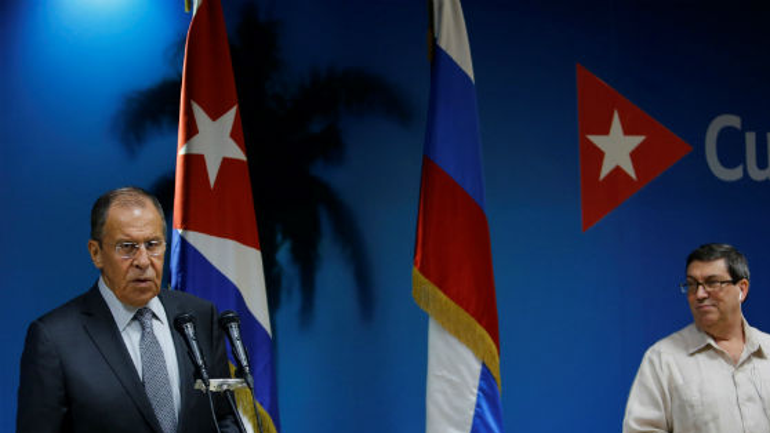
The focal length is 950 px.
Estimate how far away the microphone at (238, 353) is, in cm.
206.4
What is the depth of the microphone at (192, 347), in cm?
205.7
